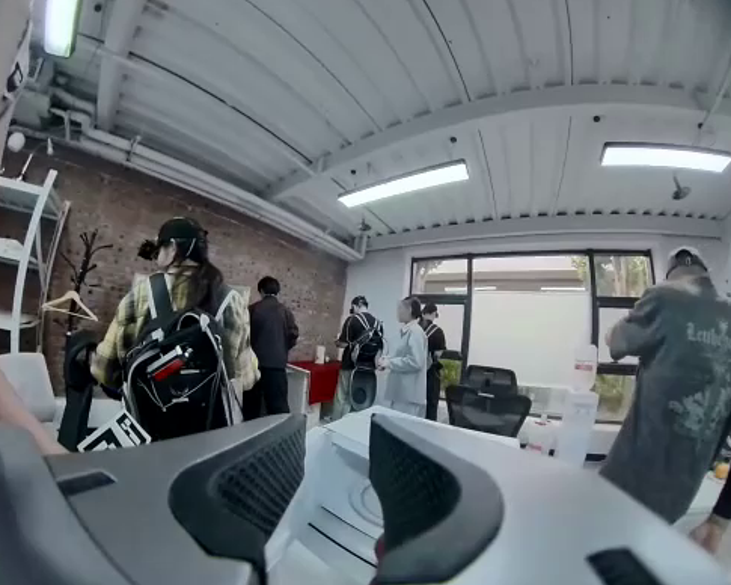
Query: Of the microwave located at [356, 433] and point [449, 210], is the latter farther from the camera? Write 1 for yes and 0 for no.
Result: 1
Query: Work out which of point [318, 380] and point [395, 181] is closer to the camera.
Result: point [395, 181]
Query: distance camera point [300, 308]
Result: around 3.35 meters
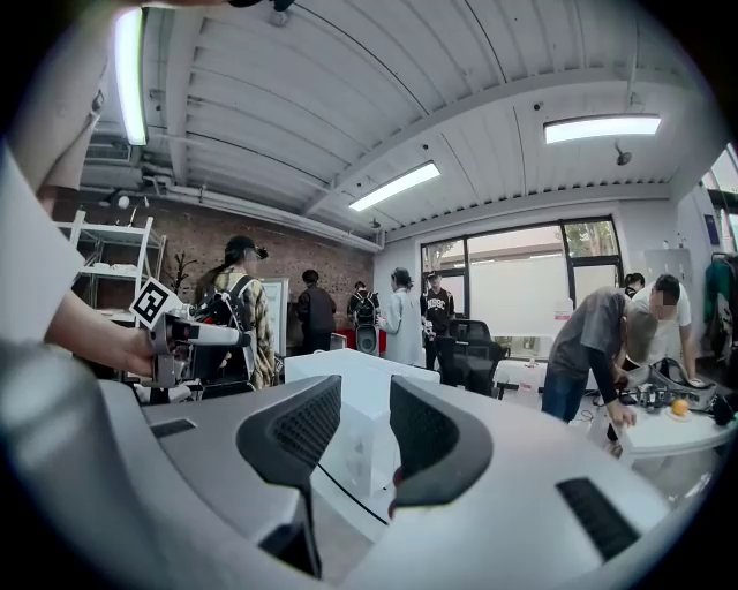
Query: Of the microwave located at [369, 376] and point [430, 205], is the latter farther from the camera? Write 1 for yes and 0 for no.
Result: 1
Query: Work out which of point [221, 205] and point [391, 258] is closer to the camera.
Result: point [221, 205]
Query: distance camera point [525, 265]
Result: around 2.32 meters
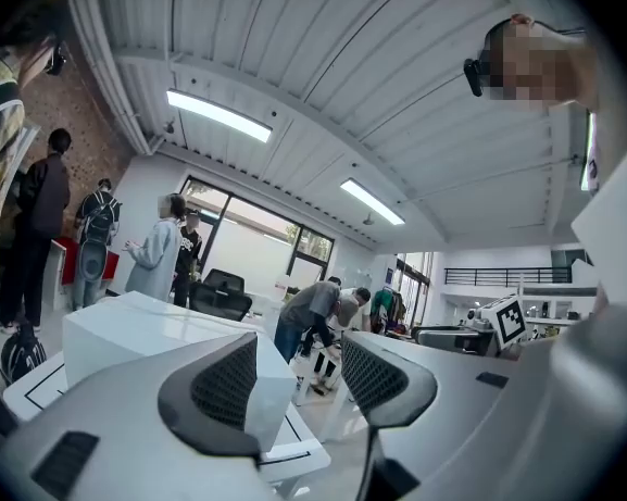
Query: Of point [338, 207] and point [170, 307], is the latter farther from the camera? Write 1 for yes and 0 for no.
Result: 0
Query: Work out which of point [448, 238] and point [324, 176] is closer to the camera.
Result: point [324, 176]
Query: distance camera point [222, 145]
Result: around 2.15 meters
